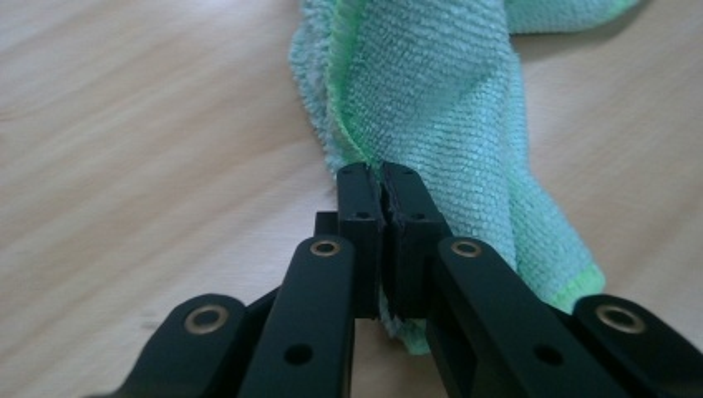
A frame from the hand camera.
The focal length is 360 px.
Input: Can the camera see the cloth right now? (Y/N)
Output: Y.
